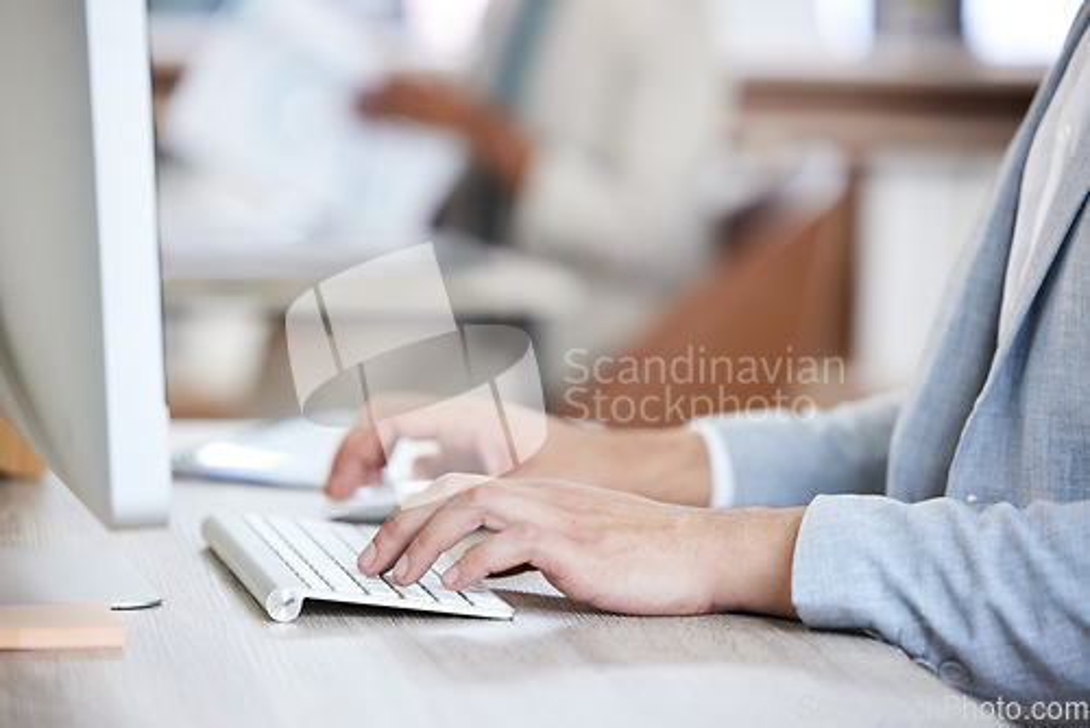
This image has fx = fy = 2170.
Q: Using depth, how far is the spot at <840, 591> from the white computer keyboard near <328, 567>? [meters] Just the number.
A: 0.238
Q: How much distance separates the camera from the white computer keyboard near <328, 567>? [meters] Just the number.
A: 1.010
Q: What's the distance to the white shirt cuff near <718, 463> from the camera position? [meters] Just the number.
A: 1.227
Q: Estimate depth: the spot at <1025, 369>. [meters] Just the number.
A: 1.057
Q: Is the spot at <687, 530> less than 2 meters away from where the picture was taken?
A: yes
Q: The spot at <840, 591> closer than 2 meters to the lens?
A: yes
Q: Could you estimate how far the spot at <437, 367> is from the camera? [meters] Just the number.
A: 1.133
Q: Say how far the spot at <687, 530> is from the white shirt cuff near <718, 463>. [meters] Just the number.
A: 0.247
